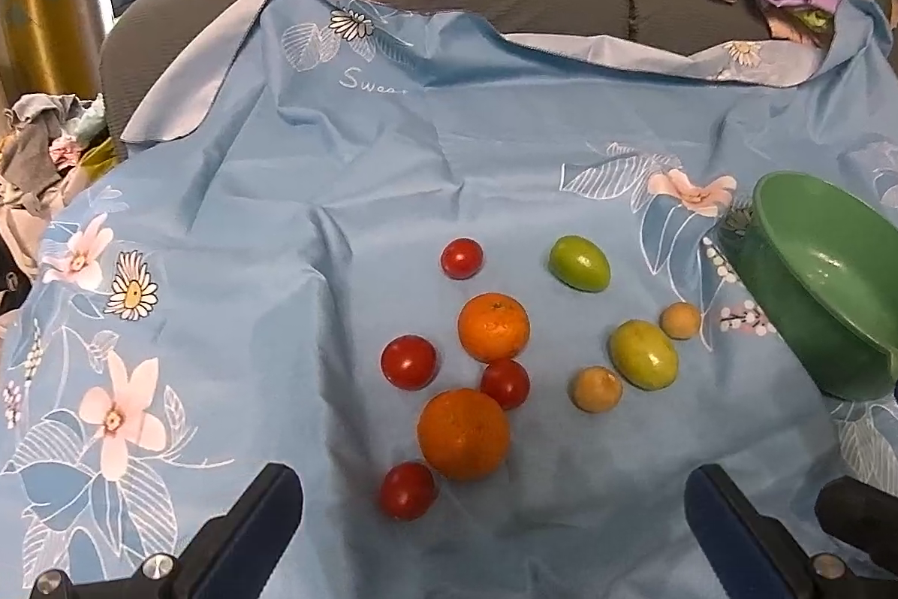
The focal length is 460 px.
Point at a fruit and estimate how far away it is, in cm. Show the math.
Pixel: (462, 424)
Edges: (453, 390), (473, 479)
Size in pixels = √((473 − 453)² + (479 − 390)²) = 91 px
Real size ≈ 4.4 cm
Distance = focal length × real size / size in pixels = 460 × 4.4 / 91 = 22.2 cm
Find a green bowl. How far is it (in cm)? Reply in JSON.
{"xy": [842, 285], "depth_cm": 34.1}
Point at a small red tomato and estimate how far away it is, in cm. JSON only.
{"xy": [408, 488], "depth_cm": 20.7}
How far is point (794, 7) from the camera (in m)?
0.49
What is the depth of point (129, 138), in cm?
41.2
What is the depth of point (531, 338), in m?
0.29
